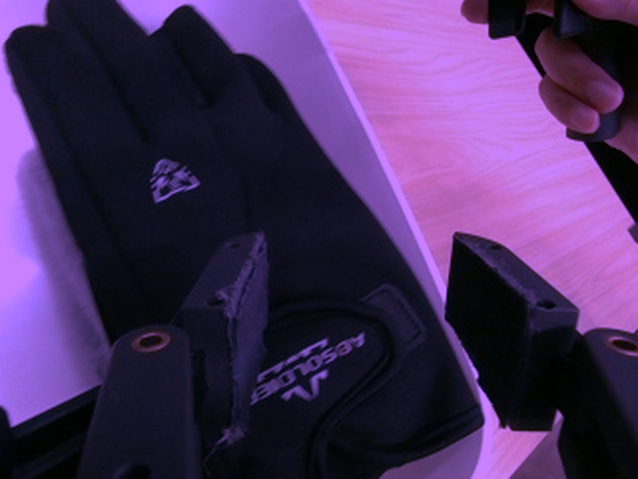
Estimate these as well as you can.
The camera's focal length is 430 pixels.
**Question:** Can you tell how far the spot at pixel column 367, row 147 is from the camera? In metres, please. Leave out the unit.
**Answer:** 0.204

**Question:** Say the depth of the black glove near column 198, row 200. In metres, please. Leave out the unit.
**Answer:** 0.144

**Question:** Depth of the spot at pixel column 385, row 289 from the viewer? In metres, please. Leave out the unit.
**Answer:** 0.154

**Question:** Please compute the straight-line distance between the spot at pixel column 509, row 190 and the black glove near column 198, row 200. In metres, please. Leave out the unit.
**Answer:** 0.390

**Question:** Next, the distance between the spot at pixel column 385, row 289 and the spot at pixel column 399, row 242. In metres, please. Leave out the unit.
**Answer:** 0.047

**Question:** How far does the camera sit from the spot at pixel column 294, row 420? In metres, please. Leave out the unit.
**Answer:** 0.134

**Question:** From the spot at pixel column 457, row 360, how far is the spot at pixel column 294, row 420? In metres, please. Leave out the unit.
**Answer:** 0.061

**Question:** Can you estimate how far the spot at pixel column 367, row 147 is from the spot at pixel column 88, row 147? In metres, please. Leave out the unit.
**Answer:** 0.118

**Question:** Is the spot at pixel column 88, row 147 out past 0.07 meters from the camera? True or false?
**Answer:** true

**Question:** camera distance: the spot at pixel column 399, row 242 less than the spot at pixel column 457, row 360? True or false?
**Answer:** false

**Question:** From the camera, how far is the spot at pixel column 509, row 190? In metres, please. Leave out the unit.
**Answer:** 0.450

